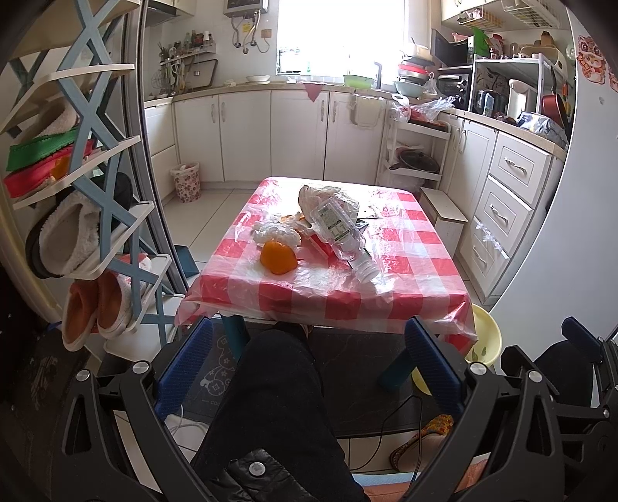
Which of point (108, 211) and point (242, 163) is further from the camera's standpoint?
point (242, 163)

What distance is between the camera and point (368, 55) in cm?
139.7

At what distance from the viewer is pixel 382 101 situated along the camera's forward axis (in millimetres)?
1145

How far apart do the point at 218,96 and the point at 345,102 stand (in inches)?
33.01

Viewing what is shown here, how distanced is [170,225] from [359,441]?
57.74 inches

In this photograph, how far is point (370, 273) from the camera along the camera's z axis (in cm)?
37.9

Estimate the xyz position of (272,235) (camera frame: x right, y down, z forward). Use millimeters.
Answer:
(-63, -28, 430)

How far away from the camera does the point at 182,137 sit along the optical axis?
1423mm

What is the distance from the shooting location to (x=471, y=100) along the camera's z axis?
999 millimetres

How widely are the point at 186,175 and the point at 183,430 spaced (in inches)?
58.71

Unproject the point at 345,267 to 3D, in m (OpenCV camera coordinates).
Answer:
(0.069, 0.031, 0.429)

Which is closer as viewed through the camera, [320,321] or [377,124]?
[320,321]

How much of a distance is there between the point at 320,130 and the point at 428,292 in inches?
52.57

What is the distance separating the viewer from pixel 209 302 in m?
0.385

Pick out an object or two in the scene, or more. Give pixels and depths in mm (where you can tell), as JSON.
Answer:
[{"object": "orange peel", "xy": [278, 260], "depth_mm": 407}, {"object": "clear plastic bottle", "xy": [340, 236]}, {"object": "small floral bin", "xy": [187, 182], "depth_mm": 1456}, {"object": "crumpled plastic bag", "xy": [328, 195]}, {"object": "red wrapper", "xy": [321, 245], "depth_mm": 448}, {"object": "red-and-white checked cloth", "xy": [348, 301], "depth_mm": 364}]

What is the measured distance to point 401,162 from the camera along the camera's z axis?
1.287 metres

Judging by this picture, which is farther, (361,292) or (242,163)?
(242,163)

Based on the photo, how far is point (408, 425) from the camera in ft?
1.669
